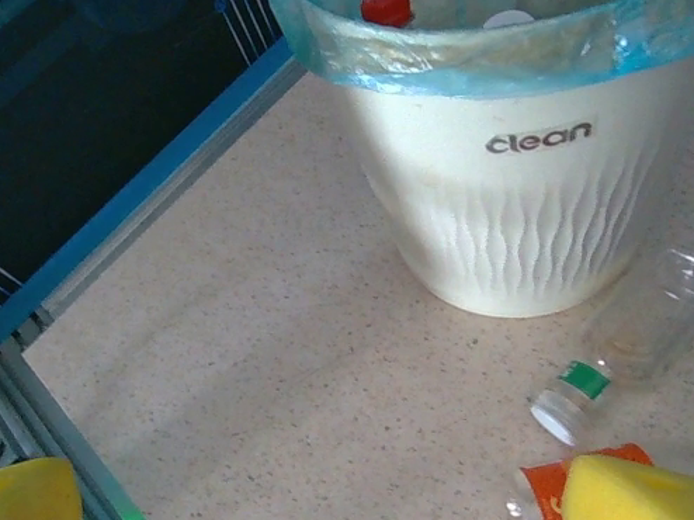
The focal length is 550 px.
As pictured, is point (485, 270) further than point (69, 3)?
No

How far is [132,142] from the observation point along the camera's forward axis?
27.55 inches

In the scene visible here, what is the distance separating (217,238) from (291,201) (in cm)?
9.3

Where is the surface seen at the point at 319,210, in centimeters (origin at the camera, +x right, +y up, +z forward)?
(-3.0, 5.3, 59.4)

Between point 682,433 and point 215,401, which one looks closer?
point 682,433

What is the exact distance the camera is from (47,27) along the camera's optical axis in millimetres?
563

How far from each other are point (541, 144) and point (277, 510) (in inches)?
13.25

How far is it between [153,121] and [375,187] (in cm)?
42.9

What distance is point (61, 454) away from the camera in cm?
51.4

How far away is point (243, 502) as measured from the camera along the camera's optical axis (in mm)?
442

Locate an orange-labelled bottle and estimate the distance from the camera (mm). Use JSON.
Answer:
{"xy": [547, 508], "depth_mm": 334}

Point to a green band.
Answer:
[585,380]

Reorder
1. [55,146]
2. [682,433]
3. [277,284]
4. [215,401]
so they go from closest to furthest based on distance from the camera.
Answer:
[682,433]
[215,401]
[277,284]
[55,146]

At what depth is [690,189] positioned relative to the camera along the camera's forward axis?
50.2 centimetres

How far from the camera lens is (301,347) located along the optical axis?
20.03 inches

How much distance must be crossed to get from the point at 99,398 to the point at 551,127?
1.570 ft

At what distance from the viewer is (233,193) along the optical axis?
64.1 centimetres

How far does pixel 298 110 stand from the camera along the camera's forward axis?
2.267 ft

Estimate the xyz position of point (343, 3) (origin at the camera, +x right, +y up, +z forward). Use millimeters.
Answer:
(-3, 170, 371)

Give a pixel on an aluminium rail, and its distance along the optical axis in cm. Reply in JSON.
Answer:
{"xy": [34, 391], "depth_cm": 56.5}
